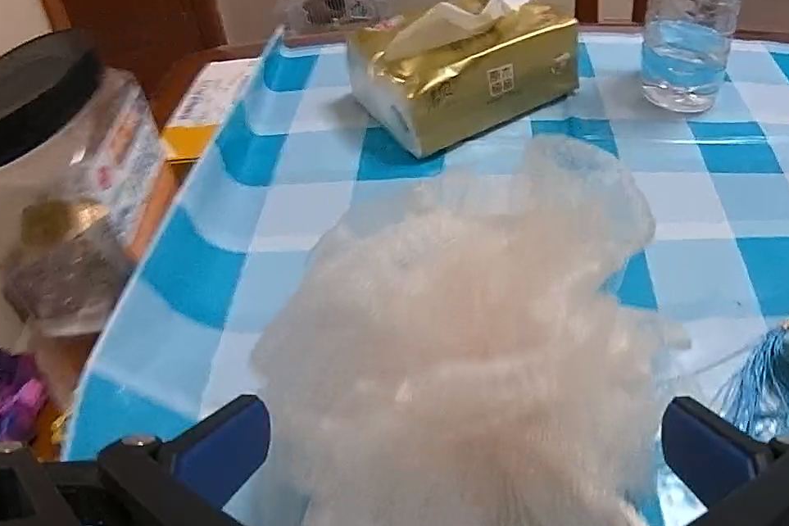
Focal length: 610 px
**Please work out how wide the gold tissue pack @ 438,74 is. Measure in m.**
0.087m

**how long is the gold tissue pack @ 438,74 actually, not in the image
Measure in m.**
0.152m

